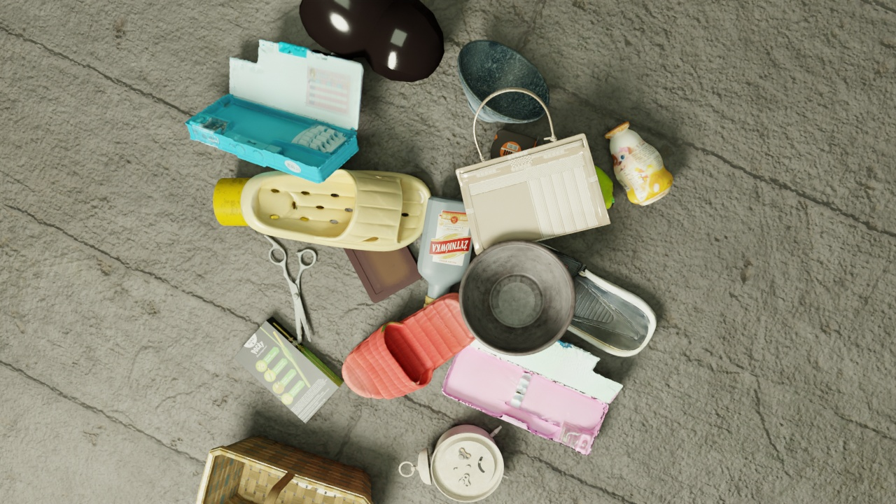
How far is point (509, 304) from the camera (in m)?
0.80
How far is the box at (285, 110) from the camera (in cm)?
86.7
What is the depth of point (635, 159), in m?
0.82
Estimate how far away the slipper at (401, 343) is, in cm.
90.1
